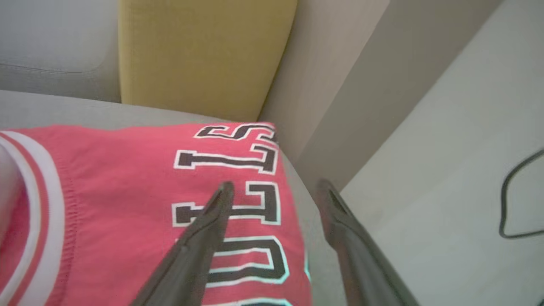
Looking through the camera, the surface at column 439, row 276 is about 42.6 centimetres away.
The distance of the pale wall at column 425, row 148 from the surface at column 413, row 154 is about 2.6 centimetres.
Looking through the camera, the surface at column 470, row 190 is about 38.7 centimetres away.
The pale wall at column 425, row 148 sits 45.3 centimetres from the camera.
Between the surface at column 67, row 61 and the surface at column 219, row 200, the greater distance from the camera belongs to the surface at column 67, row 61.
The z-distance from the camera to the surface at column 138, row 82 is 38.6 centimetres.
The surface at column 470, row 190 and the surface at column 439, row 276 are 19.0 centimetres apart.
